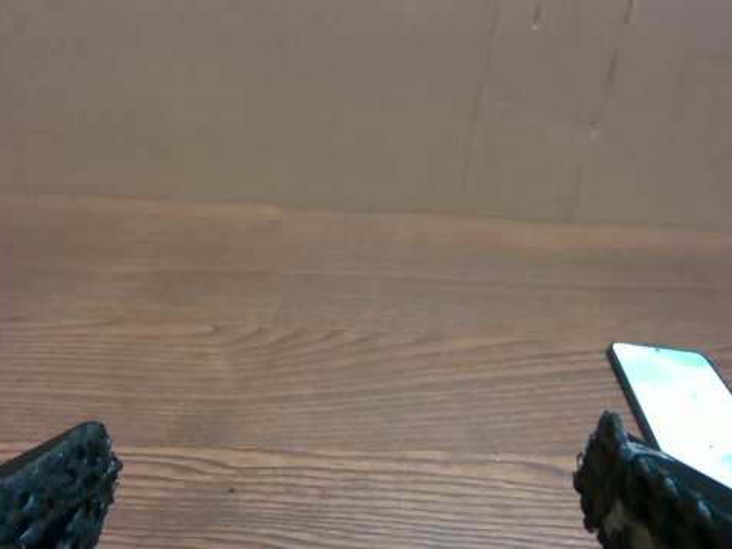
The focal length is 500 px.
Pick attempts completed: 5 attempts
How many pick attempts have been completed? 5 attempts
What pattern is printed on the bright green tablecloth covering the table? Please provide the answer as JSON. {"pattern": null, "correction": "There is no green tablecloth; the table has a bare brown wood-grain surface."}
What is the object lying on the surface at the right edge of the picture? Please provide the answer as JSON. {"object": "smartphone"}
Guess how far point x=658, y=263 is from the lens. [centimetres] 55.9 centimetres
depth of point x=688, y=403
[centimetres] 35.0 centimetres
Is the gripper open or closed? The gripper is open.
Can you measure the brown cardboard wall near x=327, y=105 to point x=266, y=322 in centimetres? 28.5 centimetres
How far back from the lens is the brown cardboard wall near x=327, y=105 in centimetres? 56.6 centimetres
